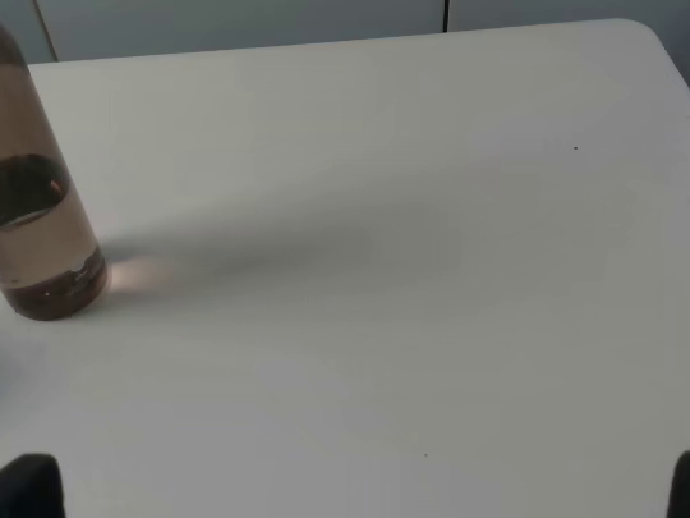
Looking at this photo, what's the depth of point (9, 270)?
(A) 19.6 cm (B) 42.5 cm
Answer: (B)
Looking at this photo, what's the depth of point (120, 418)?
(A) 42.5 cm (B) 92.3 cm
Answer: (A)
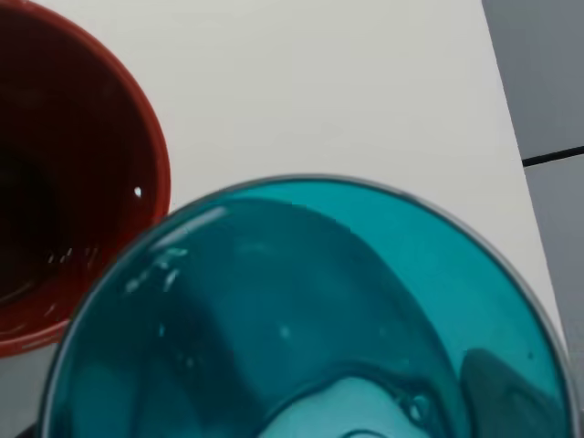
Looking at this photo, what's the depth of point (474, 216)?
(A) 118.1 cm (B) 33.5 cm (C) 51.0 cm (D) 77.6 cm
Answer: (B)
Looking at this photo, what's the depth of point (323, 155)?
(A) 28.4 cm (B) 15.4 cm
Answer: (A)
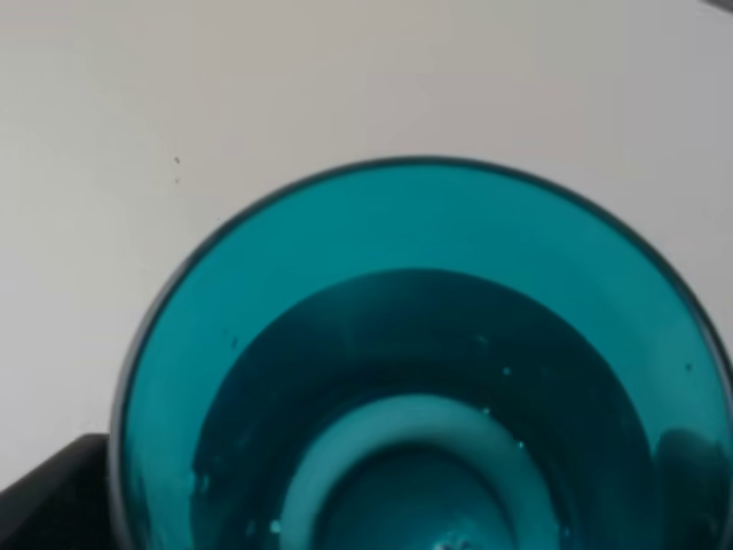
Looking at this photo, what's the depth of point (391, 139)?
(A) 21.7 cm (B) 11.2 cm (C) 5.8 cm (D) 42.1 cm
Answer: (A)
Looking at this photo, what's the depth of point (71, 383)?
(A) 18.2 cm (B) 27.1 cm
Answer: (A)
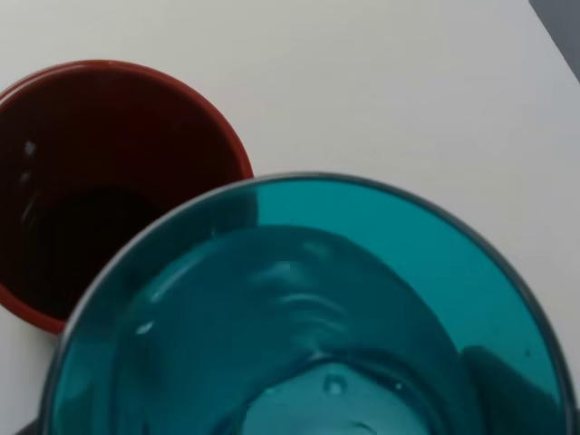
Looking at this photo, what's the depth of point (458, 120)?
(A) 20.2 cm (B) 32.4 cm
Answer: (B)
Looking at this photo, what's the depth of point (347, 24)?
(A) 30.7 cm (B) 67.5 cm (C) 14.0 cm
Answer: (A)
